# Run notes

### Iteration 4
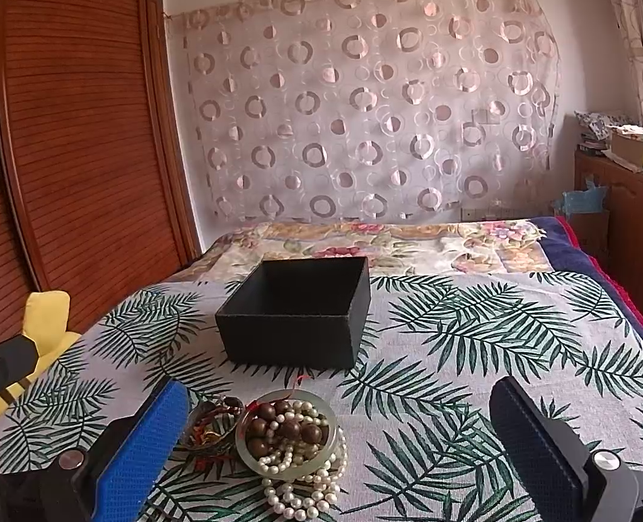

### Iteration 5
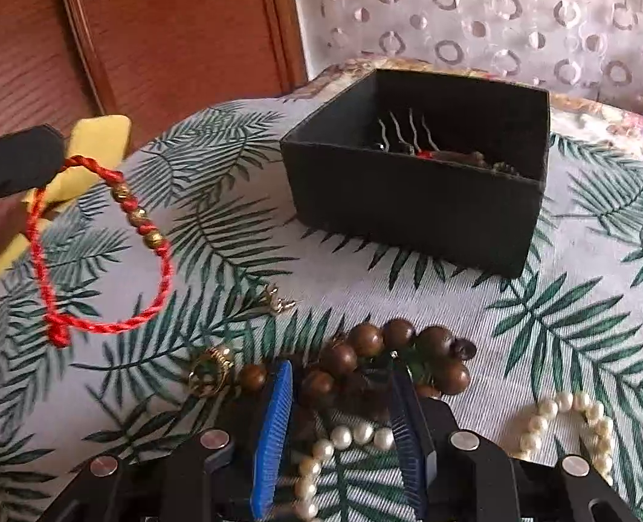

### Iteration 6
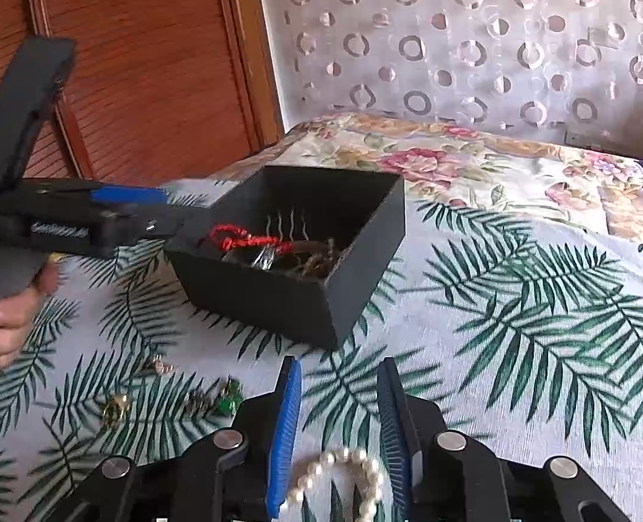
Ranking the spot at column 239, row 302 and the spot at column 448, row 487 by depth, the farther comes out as the spot at column 239, row 302.
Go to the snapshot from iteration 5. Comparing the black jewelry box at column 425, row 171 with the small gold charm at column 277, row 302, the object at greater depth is the small gold charm.
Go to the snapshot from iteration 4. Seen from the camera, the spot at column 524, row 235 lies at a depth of 4 feet.
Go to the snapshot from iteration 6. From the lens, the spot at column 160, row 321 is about 1 foot away.
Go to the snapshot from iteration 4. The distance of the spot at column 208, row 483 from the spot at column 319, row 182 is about 7 feet.
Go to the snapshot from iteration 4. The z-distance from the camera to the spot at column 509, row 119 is 6 feet.
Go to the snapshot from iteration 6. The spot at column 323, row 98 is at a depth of 7 feet.
